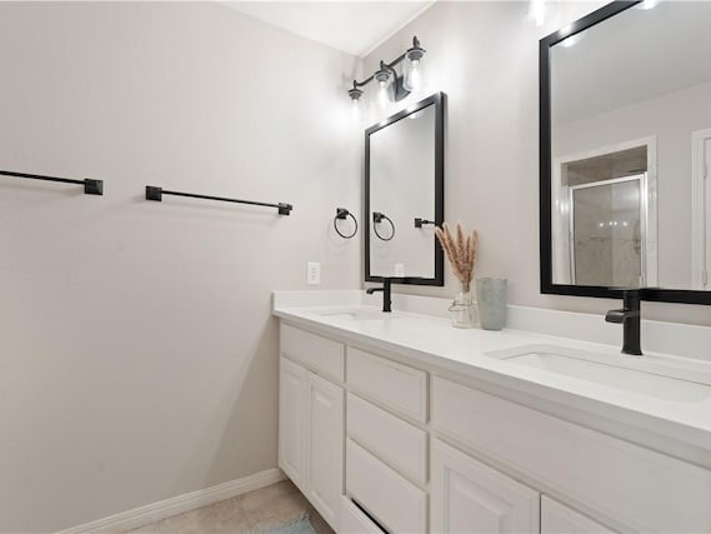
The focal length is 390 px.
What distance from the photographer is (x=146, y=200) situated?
5.50 feet

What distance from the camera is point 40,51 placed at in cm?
149

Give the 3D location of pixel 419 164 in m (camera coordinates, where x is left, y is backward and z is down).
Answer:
(-0.31, -1.86, -0.49)

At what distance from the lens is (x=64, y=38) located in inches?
60.2

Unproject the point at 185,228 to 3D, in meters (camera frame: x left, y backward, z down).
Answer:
(0.76, -1.76, -0.17)

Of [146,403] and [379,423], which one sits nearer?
[379,423]

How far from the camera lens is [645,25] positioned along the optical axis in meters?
1.10

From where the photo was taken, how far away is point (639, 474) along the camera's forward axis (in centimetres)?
63

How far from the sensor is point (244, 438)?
6.23ft

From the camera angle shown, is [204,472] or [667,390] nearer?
[667,390]

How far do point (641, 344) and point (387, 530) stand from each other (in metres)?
0.94

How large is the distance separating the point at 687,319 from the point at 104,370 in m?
2.01

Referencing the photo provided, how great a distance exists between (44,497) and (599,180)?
2.26 m

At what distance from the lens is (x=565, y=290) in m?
1.28

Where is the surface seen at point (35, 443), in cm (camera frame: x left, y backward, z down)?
(120, -147, 66)

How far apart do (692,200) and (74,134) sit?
207 cm

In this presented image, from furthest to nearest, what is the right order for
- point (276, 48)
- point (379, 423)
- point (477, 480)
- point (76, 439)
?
point (276, 48) → point (76, 439) → point (379, 423) → point (477, 480)

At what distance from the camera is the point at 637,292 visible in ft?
3.34

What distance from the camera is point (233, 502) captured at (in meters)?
1.82

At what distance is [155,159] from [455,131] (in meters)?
1.31

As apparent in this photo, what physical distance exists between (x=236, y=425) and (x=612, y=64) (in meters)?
2.05

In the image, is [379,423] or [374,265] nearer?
[379,423]

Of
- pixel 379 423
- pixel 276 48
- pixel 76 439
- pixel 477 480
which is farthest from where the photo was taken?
pixel 276 48
